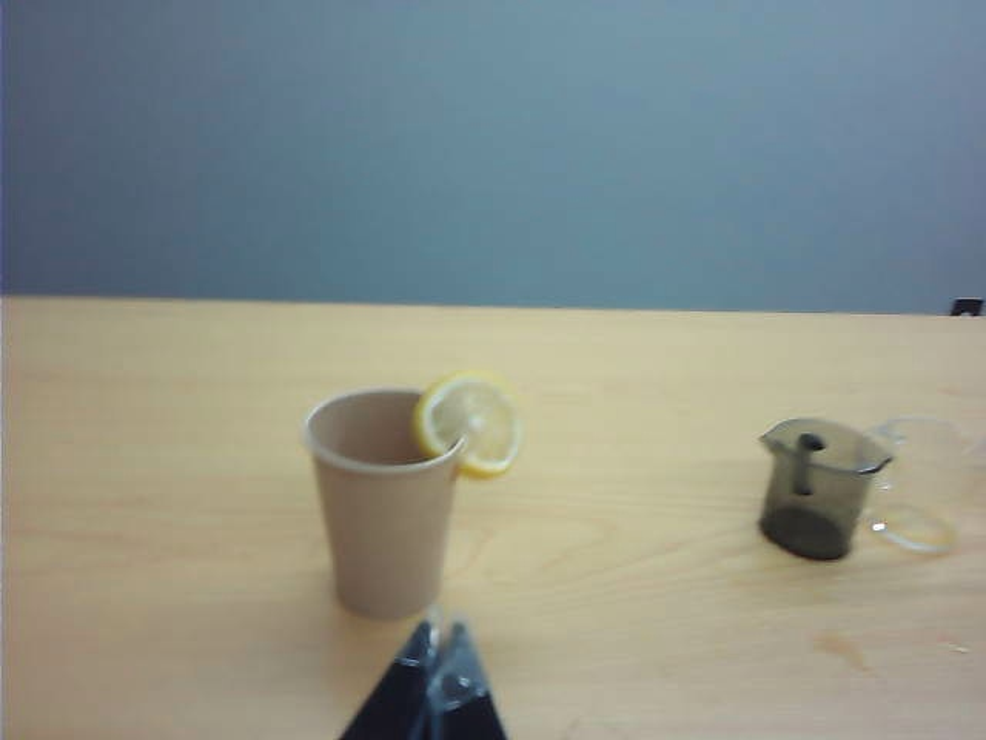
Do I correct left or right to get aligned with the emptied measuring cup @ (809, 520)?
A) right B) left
A)
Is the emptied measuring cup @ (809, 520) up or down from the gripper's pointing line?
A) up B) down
B)
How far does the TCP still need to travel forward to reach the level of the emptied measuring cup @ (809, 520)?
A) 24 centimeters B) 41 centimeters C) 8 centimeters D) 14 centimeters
A)
